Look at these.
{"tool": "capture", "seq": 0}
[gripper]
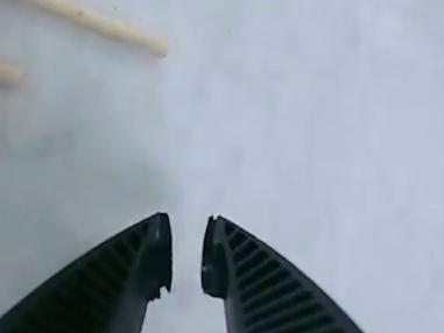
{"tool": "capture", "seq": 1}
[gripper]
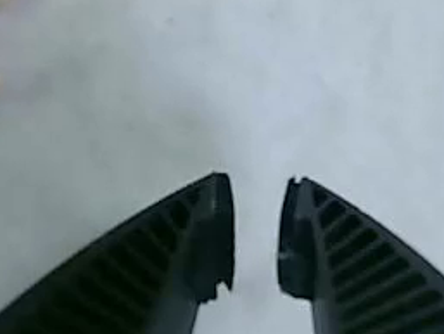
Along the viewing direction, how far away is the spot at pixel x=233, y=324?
0.170 meters.
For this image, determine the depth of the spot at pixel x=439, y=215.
0.169 meters.
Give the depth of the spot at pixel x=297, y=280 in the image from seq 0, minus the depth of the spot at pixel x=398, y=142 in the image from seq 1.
-0.055 meters.
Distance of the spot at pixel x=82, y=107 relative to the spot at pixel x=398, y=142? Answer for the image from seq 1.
0.067 meters.
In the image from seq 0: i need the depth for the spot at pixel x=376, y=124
0.171 meters.
